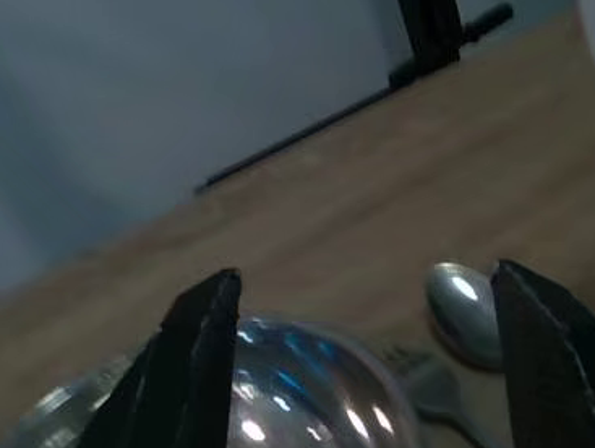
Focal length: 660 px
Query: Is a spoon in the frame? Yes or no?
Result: Yes
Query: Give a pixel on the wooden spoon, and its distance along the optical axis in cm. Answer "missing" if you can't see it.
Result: missing
